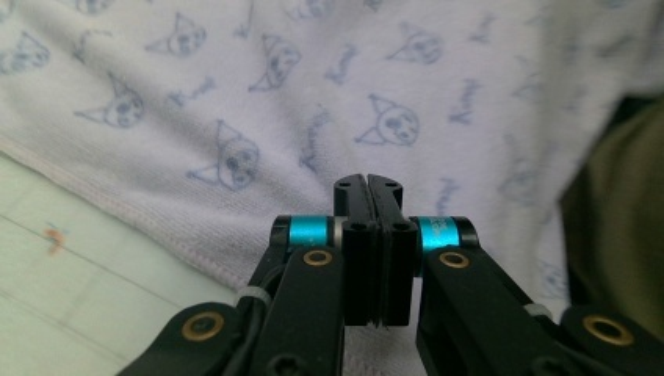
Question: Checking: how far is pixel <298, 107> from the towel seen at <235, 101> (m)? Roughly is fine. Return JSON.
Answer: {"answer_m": 0.03}

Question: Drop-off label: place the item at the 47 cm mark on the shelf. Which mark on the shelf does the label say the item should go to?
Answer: The label says it should go at the 47 cm mark.

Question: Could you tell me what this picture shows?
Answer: A black robot gripper with bright blue accents is held closed over a pale fabric printed with cartoon faces with pointed ears, lying on a light surface with faint lines.

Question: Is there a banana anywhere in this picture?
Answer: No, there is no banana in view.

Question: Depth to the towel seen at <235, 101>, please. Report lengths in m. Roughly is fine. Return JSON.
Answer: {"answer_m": 0.15}

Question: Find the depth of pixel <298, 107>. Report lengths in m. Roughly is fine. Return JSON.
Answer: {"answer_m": 0.15}

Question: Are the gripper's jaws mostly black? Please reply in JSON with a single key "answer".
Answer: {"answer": "yes"}

